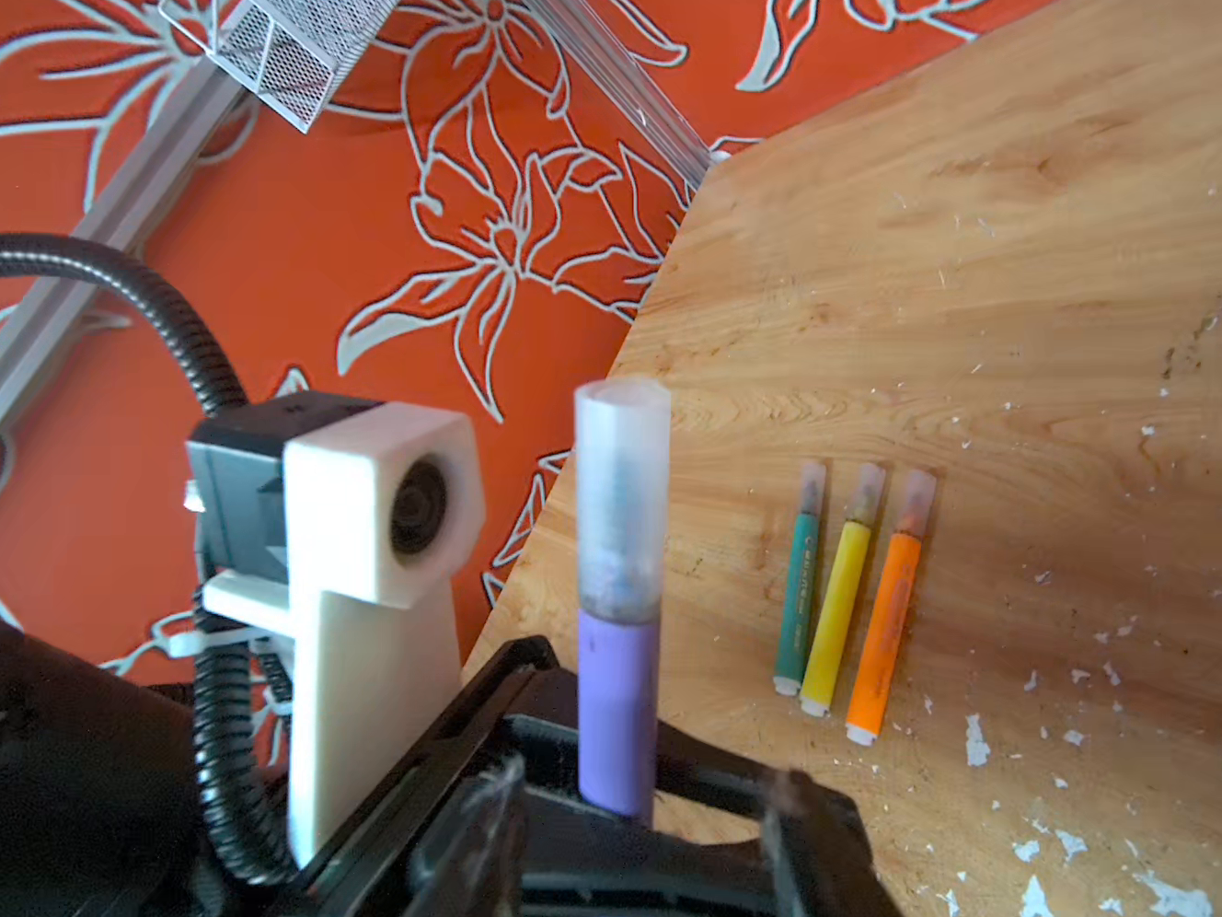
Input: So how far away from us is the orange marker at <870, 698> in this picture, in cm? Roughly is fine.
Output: 29 cm.
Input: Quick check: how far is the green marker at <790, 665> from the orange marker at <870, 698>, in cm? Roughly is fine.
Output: 5 cm.
